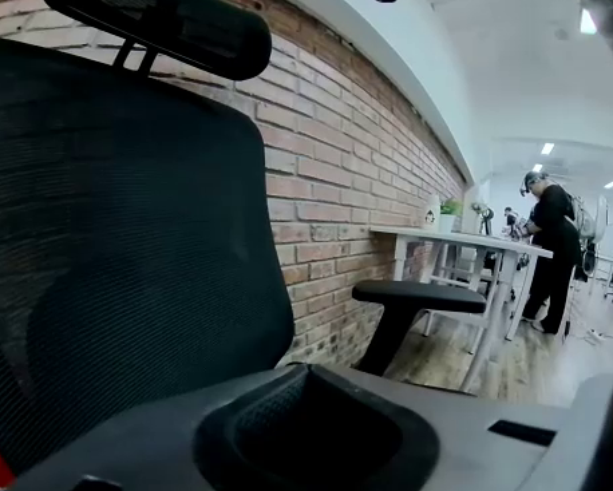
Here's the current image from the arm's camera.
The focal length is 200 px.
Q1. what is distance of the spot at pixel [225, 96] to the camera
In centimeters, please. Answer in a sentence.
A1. From the viewpoint of this photo, the spot at pixel [225, 96] is 39.5cm away.

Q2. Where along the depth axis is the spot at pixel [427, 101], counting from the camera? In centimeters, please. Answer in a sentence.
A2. The z-distance from the camera to the spot at pixel [427, 101] is 89.1cm.

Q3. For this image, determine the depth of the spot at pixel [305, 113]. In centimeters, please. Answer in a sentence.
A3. The spot at pixel [305, 113] sits 54.7cm from the camera.

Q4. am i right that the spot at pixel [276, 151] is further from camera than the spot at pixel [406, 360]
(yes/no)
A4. no

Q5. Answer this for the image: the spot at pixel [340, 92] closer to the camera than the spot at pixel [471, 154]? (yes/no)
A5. yes

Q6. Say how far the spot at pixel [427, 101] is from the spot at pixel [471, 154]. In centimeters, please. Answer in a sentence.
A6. The segment joining the spot at pixel [427, 101] and the spot at pixel [471, 154] has a length of 141.8cm.

